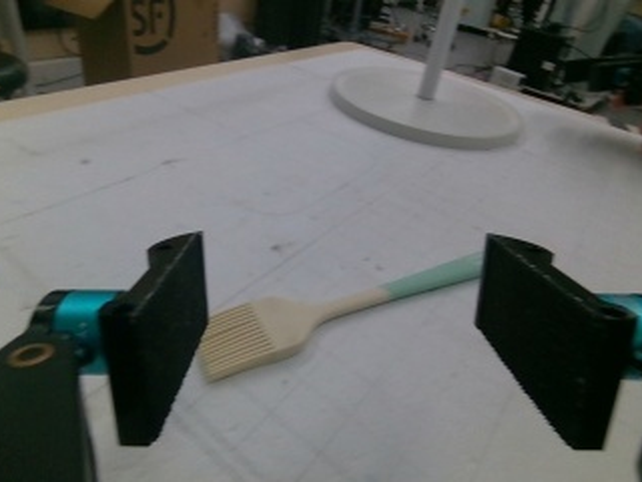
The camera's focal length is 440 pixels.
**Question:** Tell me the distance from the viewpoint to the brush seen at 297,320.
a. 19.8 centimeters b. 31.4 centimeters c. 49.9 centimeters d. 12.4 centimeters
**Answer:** a. 19.8 centimeters

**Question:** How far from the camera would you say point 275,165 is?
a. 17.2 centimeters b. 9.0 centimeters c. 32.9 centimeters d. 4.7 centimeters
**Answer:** c. 32.9 centimeters

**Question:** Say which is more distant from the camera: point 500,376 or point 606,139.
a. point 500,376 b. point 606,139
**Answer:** b. point 606,139

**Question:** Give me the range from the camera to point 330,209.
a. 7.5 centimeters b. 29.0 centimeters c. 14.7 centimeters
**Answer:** b. 29.0 centimeters

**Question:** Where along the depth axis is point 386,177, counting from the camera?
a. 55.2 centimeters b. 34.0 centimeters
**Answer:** b. 34.0 centimeters

